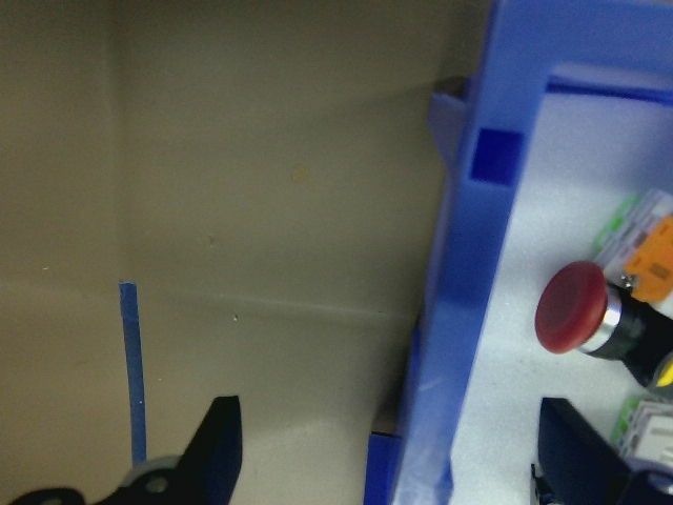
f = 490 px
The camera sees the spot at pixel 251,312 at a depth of 257 mm.
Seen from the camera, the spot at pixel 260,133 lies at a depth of 227 mm.
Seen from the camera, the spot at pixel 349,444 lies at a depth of 275 mm.
